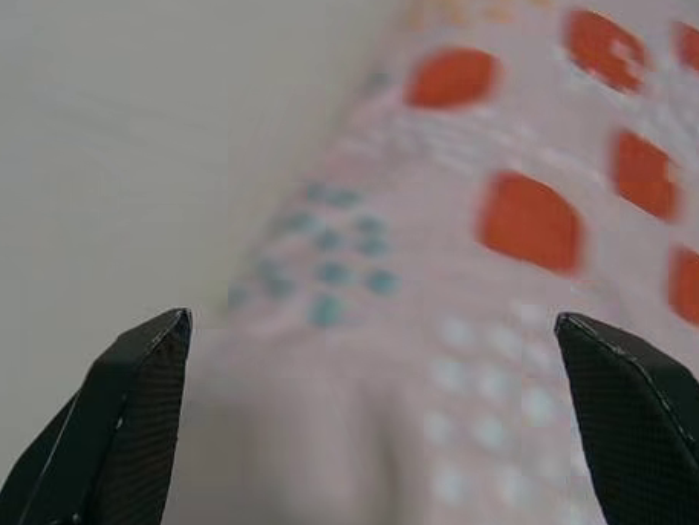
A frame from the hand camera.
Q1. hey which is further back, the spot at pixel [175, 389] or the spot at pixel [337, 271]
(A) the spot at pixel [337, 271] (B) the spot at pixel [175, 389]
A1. A

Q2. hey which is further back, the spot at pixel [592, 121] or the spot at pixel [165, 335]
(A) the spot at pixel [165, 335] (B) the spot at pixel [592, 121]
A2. B

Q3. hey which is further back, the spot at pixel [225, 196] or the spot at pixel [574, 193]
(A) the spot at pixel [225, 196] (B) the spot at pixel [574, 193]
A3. A

